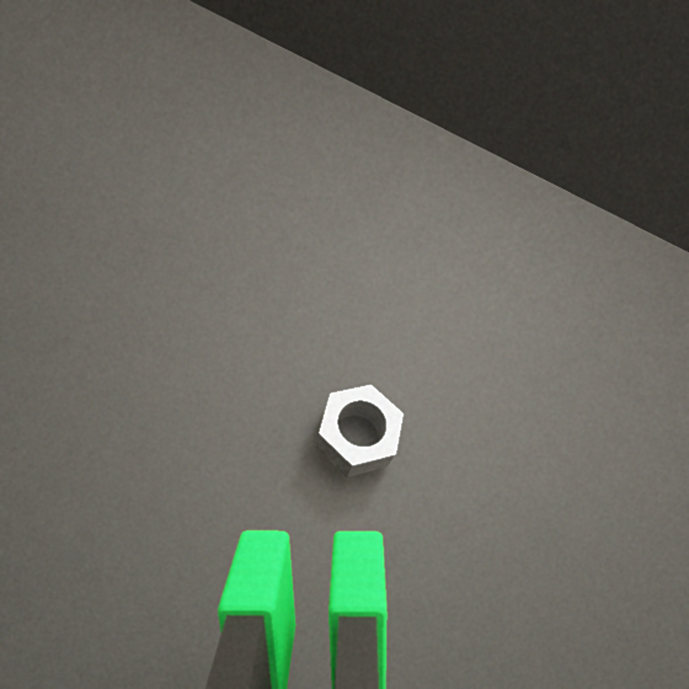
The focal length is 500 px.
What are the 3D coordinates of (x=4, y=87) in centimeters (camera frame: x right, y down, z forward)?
(-16.9, -12.7, 24.8)

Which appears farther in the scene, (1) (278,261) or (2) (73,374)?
(1) (278,261)

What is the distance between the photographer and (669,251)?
25.5 cm

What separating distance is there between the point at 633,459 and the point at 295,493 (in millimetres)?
127

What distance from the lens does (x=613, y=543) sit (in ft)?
0.561

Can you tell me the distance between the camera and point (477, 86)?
58.0 centimetres

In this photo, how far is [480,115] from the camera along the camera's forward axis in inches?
23.69

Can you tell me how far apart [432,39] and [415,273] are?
476 millimetres

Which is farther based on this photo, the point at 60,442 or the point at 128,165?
the point at 128,165

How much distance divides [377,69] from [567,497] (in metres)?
0.609

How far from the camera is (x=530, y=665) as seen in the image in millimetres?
148

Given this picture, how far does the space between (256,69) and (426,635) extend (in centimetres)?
29.0

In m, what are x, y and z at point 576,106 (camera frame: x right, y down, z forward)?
(0.249, -0.256, 0.539)

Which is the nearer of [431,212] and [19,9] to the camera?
[431,212]

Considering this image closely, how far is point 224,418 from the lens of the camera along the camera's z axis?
0.174 meters

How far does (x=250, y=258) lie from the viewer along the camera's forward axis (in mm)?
213

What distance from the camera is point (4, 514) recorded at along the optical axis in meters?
0.149

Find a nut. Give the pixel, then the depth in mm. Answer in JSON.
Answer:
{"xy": [370, 411], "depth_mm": 176}
